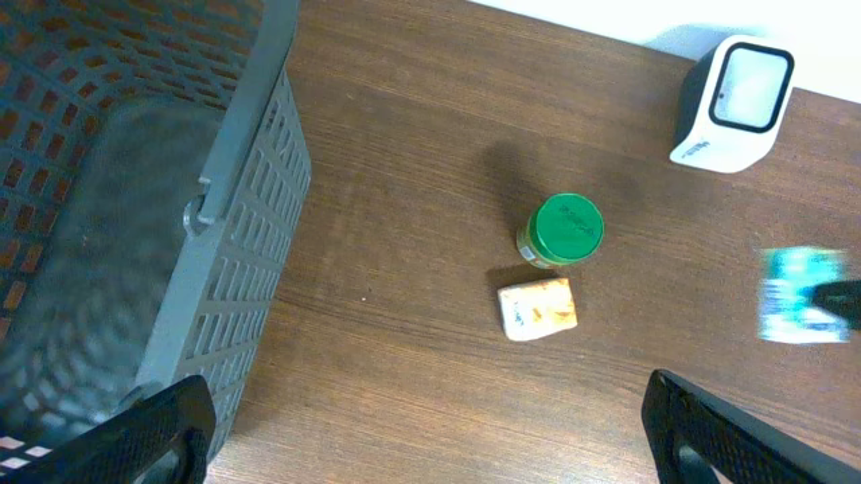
Query: do i go right to grab the green-lidded jar? True or false?
Result: True.
Query: what's the forward distance to the green-lidded jar from the fingertips along the gripper's pointing direction
(in cm)
Result: 31.0 cm.
